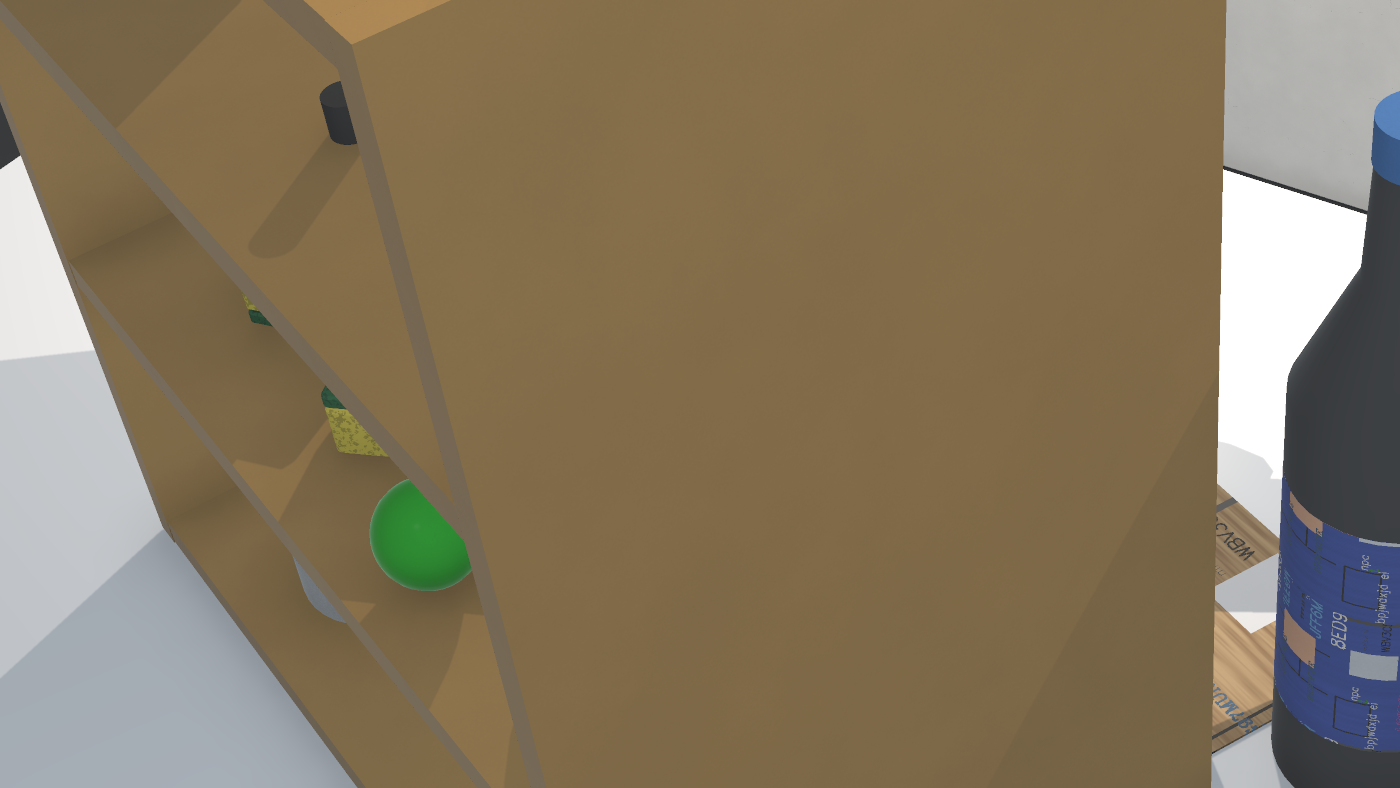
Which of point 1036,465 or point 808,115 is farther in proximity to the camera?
point 1036,465

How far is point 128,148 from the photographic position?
805 mm

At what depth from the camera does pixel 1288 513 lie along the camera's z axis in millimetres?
863

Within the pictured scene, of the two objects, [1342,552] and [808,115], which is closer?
[808,115]

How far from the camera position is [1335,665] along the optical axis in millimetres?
881

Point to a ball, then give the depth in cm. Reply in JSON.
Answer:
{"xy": [416, 541], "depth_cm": 81.9}

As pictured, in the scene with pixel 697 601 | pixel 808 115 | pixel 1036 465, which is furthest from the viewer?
pixel 1036 465

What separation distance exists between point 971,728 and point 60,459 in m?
0.553

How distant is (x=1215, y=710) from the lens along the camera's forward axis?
0.978 metres

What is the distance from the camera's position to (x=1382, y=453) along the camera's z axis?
0.807 m

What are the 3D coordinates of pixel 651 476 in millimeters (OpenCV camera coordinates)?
(-13, 23, 665)

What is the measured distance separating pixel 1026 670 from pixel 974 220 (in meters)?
0.196

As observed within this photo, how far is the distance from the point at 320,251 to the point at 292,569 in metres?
0.371

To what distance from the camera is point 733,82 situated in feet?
1.993

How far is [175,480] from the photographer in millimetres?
1111

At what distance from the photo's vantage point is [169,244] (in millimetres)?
1019

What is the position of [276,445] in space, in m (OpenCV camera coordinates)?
(-0.159, 0.019, 0.914)

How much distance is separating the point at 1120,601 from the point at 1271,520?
249mm
